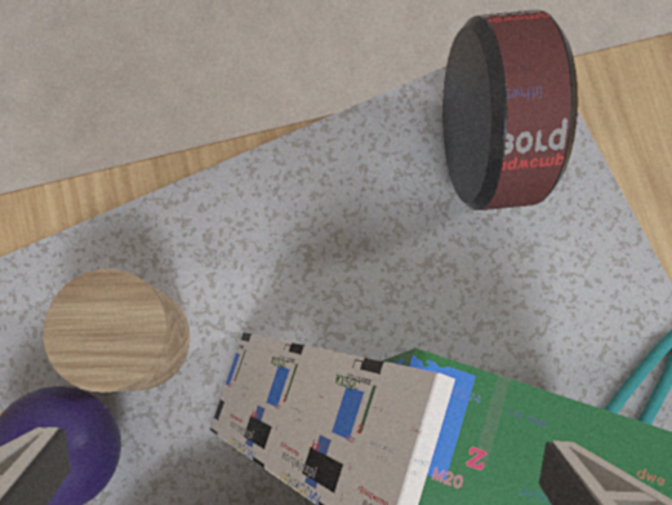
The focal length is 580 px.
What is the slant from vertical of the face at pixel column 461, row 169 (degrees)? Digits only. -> 0
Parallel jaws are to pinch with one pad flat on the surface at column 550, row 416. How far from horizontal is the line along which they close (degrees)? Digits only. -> 90
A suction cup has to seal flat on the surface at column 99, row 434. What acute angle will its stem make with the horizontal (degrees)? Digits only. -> 25
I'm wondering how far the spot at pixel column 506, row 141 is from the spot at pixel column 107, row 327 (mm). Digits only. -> 183
